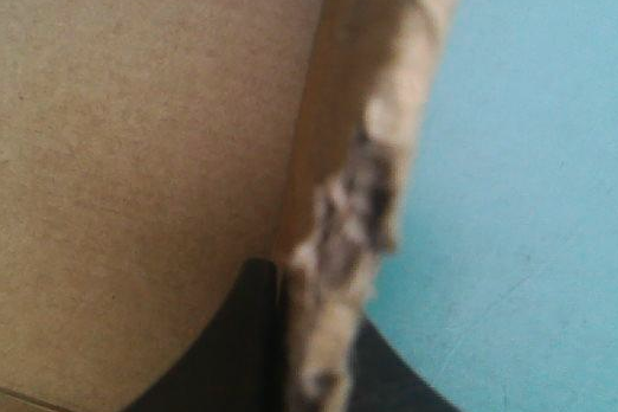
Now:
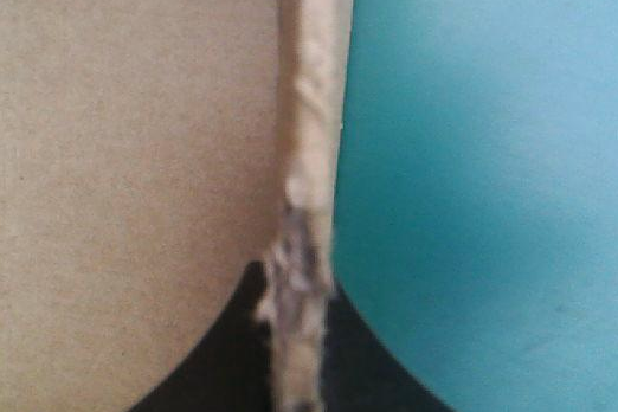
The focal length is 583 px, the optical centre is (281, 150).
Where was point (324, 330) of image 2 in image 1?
on the gripper
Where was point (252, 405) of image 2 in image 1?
on the gripper
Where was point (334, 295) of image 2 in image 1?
on the gripper
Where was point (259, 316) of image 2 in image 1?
on the gripper
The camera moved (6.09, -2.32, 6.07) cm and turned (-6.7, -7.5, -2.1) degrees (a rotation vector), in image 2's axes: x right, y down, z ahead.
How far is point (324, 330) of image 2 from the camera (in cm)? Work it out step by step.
In image 1: it moves with the camera, so can't triangulate
Depth ≈ 9.1 cm
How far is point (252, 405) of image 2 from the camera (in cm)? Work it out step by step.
In image 1: it moves with the camera, so can't triangulate
Depth ≈ 7.1 cm
